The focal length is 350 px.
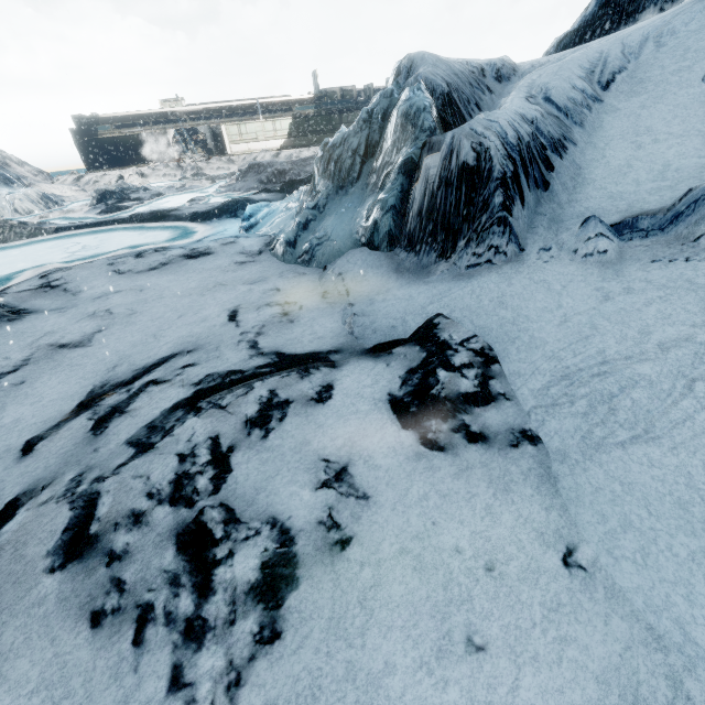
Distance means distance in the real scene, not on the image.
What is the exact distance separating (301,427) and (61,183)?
134 ft

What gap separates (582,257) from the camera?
5.97 m

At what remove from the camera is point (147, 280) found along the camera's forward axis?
1102 centimetres

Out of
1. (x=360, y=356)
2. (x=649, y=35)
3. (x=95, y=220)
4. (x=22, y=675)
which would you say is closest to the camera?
(x=22, y=675)

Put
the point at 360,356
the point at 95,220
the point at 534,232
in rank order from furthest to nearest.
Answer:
the point at 95,220, the point at 534,232, the point at 360,356

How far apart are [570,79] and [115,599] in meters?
13.0

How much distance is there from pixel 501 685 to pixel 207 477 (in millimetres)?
3278

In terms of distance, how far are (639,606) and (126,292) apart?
39.8 ft

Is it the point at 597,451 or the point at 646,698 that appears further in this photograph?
the point at 597,451

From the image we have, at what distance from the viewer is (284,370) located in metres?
5.66

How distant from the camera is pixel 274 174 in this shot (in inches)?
957

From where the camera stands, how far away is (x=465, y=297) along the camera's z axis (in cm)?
639

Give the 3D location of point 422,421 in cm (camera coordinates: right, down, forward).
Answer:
(91, 89, 458)

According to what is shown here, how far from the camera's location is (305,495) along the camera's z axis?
3.87 meters

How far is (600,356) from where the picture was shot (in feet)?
15.2

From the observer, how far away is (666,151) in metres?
6.79

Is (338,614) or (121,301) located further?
(121,301)

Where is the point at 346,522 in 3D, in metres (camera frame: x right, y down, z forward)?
(-0.06, 1.77, 3.66)

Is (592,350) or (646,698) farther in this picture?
(592,350)

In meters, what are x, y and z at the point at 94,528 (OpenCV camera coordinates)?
(-2.77, 1.88, 3.78)

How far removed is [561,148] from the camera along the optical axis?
7461mm

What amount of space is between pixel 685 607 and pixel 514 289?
451 cm

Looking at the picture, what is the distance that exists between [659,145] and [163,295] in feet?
39.2
